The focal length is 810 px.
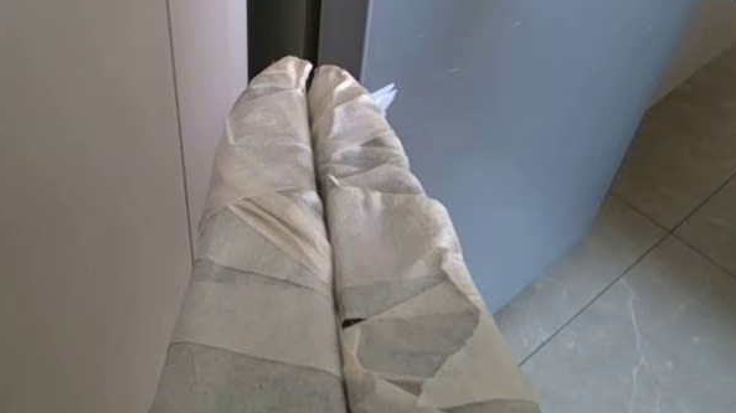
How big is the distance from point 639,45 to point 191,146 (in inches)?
22.74

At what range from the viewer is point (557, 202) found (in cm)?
114.8

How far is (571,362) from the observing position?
4.222 feet

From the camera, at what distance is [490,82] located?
750 mm

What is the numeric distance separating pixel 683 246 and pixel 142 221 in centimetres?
105.3

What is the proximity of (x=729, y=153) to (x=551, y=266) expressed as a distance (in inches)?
18.57

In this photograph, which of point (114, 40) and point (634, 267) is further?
point (634, 267)

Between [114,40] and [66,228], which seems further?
[66,228]

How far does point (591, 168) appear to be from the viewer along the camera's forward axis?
3.784 ft

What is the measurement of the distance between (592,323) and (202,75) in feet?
2.99

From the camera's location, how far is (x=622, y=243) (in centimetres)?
143.2

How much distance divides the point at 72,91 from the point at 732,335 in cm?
115.1

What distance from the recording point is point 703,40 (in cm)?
140.9

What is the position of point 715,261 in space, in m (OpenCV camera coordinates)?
(0.547, 0.082, 1.436)

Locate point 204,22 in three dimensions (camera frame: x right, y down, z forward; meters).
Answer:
(-0.115, -0.129, 0.554)

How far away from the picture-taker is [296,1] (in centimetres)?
59.2

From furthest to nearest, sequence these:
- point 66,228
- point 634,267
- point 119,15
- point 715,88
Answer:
1. point 715,88
2. point 634,267
3. point 66,228
4. point 119,15

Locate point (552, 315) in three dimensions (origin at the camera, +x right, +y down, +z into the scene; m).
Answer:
(0.272, 0.162, 1.330)

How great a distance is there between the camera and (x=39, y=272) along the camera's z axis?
58.9 centimetres

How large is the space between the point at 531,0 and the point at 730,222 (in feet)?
3.04

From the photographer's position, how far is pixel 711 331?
1.35 metres

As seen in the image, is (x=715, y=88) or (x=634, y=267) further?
(x=715, y=88)

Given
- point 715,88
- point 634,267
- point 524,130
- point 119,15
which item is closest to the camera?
point 119,15
